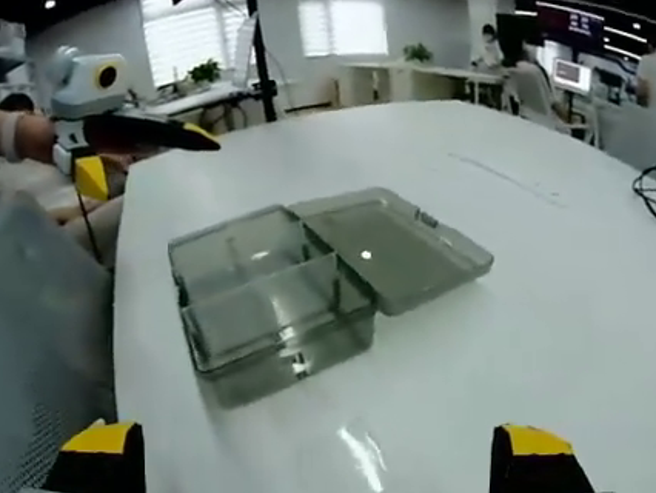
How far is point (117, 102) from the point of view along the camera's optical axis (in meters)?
0.26

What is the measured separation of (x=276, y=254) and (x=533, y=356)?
0.25 m

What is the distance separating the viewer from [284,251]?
0.32 metres

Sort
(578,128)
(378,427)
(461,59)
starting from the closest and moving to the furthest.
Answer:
(378,427)
(578,128)
(461,59)

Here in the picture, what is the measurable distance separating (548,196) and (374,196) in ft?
0.96

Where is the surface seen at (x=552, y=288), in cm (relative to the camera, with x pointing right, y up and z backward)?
(20.9, -3.3, -25.0)

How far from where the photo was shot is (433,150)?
573 millimetres

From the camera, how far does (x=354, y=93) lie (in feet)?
14.33

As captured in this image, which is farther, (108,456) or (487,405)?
(487,405)

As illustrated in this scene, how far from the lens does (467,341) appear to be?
21.4 cm

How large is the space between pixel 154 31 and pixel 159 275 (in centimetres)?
486.2

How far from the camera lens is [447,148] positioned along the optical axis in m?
0.58

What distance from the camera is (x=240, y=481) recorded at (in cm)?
14.0

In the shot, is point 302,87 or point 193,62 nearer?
point 193,62

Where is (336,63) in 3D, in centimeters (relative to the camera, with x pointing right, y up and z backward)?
(14.6, 281.7, -444.8)

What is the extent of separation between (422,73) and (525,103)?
196.5 cm

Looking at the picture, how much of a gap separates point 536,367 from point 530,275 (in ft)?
0.36

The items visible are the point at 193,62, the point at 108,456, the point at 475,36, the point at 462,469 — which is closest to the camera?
the point at 108,456

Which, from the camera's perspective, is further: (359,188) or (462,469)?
(359,188)

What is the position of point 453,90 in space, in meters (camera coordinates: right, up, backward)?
(1.565, 2.001, -3.554)

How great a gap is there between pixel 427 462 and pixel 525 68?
2.13 meters

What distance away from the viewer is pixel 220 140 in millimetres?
759

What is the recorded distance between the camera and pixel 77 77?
0.653 feet
